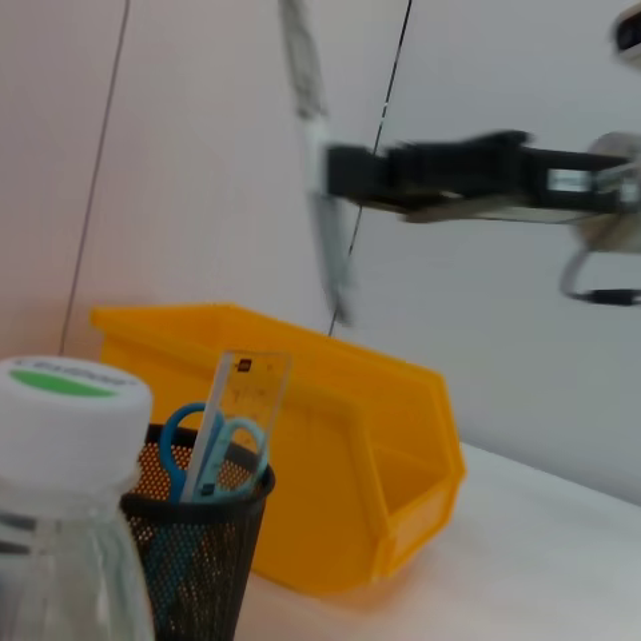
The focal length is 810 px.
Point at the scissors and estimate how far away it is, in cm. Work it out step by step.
Position in the image: (208, 490)
Opposite edges: (223, 499), (247, 418)
Span in pixels = sqrt((247 - 223)^2 + (499 - 418)^2) = 84 px
Actual span: about 3.4 cm
Depth = focal length * actual span / span in pixels = 810 * 3.4 / 84 = 32.8 cm
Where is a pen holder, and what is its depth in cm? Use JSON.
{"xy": [196, 546], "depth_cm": 30.6}
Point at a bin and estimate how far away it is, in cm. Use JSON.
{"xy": [369, 466], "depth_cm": 42.5}
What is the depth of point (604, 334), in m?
0.825
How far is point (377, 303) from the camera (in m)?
0.906
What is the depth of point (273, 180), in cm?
72.4
